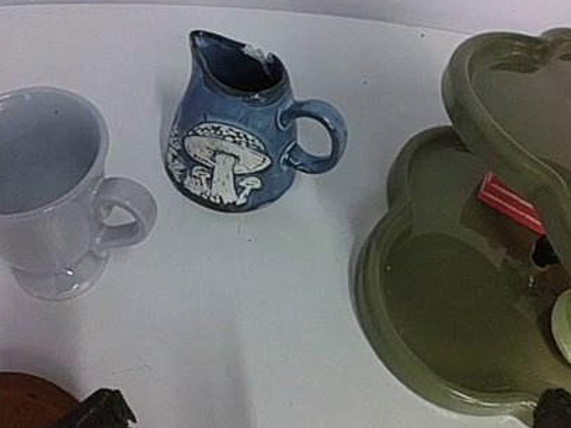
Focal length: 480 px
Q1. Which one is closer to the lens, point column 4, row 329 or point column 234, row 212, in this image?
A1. point column 4, row 329

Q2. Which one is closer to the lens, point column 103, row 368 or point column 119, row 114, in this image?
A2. point column 103, row 368

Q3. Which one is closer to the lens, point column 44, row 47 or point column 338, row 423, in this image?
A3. point column 338, row 423

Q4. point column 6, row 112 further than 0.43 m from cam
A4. no

